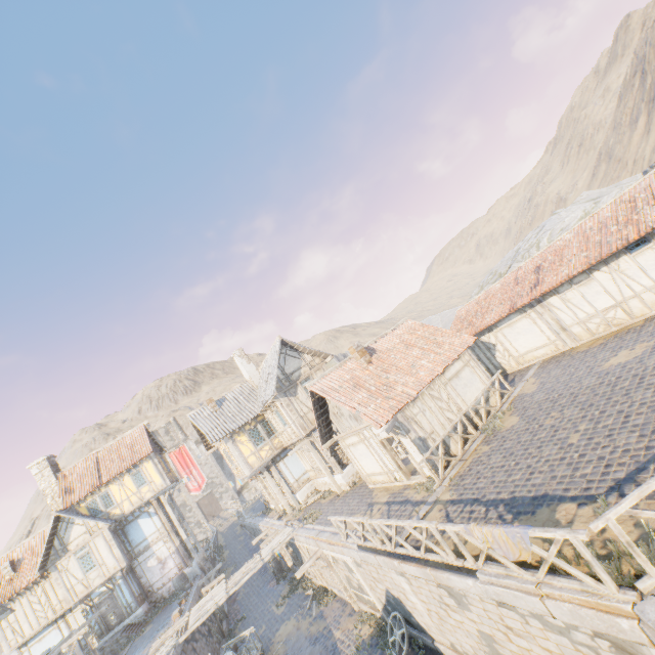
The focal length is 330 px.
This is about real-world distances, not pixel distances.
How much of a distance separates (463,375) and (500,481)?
6.06 m

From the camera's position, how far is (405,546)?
30.3 ft

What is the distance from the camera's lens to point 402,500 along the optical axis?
13047mm

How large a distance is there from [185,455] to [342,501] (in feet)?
164

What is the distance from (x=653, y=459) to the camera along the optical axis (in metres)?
6.85

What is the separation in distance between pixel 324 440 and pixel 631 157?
58434mm

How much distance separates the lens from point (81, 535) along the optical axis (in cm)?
2402

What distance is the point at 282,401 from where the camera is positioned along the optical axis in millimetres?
20172

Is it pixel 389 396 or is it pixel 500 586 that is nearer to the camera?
pixel 500 586

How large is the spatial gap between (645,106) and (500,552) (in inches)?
2594

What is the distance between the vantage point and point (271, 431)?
77.4 ft

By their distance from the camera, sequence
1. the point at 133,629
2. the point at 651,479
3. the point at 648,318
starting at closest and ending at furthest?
the point at 651,479 → the point at 648,318 → the point at 133,629

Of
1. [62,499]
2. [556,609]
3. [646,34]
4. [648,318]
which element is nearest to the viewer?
[556,609]

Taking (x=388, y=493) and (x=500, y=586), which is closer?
(x=500, y=586)

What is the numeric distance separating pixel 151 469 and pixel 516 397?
27106 mm

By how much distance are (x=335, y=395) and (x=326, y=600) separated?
11281mm

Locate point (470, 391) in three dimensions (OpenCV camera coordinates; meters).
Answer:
(6.51, 2.92, 14.93)

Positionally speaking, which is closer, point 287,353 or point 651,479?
point 651,479

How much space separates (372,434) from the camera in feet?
48.0

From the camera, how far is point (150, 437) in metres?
30.1

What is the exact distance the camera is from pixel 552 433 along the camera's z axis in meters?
10.3

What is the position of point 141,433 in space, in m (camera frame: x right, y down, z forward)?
(-16.28, 9.28, 28.70)

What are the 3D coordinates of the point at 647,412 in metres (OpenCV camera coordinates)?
(8.03, 2.15, 8.23)
